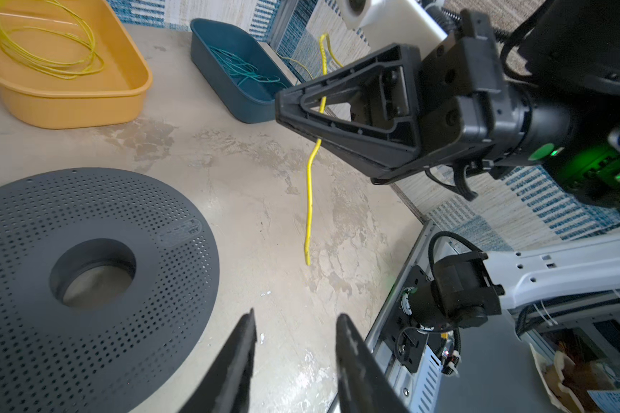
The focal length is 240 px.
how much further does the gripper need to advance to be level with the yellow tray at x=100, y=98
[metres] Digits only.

0.257

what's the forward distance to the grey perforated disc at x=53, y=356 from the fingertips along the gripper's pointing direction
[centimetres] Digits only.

3.8

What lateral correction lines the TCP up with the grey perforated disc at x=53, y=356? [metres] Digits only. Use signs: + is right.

-0.162

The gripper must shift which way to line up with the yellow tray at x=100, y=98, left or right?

left

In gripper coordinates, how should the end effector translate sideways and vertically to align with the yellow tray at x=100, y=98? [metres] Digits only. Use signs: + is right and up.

-0.238, 0.049

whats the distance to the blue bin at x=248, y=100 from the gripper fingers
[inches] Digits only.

16.7

